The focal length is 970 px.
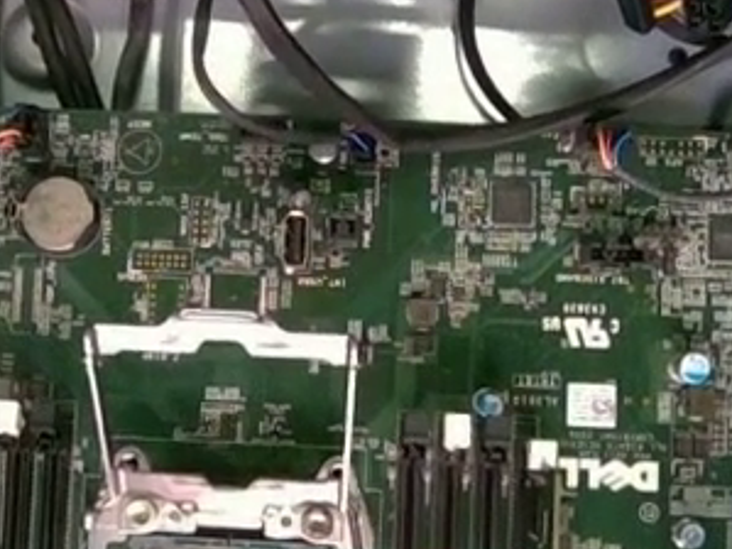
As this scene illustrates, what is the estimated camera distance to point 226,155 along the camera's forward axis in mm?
265

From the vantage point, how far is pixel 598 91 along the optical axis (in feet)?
0.93

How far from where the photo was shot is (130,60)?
0.28m

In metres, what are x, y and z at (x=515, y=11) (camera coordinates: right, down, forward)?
(0.043, -0.076, 0.283)

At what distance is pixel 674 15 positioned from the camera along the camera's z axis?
0.25 metres

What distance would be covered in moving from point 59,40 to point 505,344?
15.4 cm

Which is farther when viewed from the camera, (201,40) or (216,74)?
(216,74)

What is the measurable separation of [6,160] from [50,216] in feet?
0.07

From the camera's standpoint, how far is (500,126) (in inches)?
10.24

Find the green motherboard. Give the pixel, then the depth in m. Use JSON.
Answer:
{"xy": [667, 381], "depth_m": 0.263}

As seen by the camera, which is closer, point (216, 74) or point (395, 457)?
point (395, 457)

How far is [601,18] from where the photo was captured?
285 millimetres

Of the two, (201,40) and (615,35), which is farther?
(615,35)

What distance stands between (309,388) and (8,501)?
0.09m

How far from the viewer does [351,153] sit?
0.25 metres

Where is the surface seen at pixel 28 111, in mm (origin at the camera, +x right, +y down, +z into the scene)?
(-89, -43, 248)

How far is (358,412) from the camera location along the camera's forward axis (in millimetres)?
261
